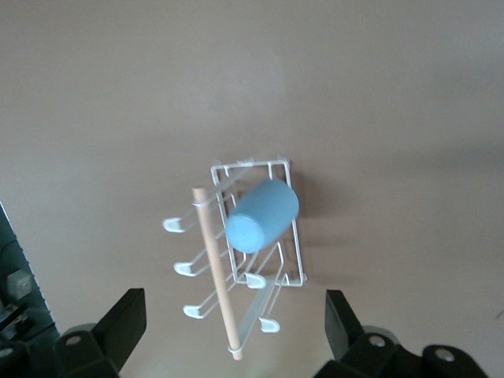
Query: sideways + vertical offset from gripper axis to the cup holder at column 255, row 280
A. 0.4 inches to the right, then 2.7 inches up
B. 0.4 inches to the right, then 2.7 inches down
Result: B.
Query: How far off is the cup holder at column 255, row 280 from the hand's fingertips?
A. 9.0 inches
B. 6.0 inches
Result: A.
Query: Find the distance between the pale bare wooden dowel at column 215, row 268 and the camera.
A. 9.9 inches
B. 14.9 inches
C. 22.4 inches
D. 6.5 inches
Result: B.
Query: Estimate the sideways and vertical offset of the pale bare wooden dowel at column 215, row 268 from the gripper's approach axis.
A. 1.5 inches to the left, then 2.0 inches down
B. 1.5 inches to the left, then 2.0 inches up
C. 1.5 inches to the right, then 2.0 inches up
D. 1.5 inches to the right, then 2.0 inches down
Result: A.
